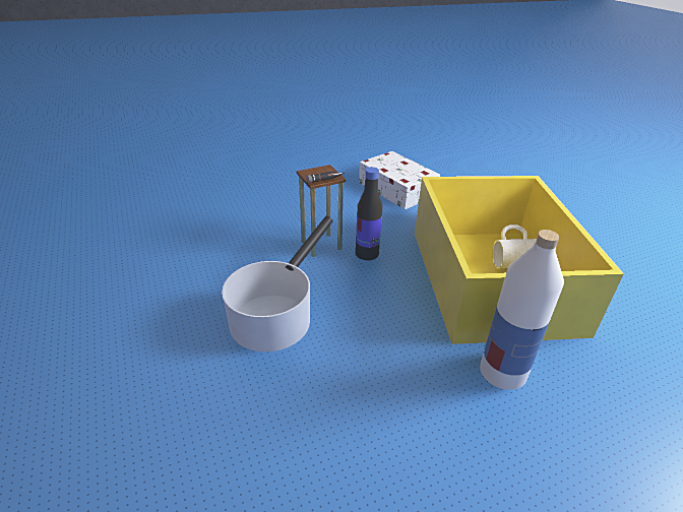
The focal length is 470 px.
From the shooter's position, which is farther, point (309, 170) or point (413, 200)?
point (413, 200)

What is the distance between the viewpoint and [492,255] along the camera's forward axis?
118.3cm

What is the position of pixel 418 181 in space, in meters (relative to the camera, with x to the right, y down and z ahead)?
(0.222, -0.216, 1.352)

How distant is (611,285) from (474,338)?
0.900 feet

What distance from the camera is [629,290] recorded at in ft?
3.56

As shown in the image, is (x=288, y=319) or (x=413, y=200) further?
(x=413, y=200)

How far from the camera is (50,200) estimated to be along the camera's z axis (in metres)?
1.36

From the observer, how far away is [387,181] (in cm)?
137.7

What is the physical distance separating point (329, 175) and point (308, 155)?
2.010 ft

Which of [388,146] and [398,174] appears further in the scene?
[388,146]

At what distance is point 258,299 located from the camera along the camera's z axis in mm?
1035

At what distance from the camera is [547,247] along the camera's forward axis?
0.70 m

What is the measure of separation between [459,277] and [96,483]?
67.8cm

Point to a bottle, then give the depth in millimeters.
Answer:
[369, 217], 1089 millimeters

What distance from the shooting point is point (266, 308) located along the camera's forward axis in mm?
1012

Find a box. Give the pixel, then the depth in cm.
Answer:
[397, 178], 136.4 cm

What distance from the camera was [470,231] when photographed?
4.108 feet

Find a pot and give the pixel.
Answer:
(270, 298)

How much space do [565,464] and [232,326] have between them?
0.63 m

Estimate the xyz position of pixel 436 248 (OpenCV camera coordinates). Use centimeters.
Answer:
(21.1, -1.7, 104.0)
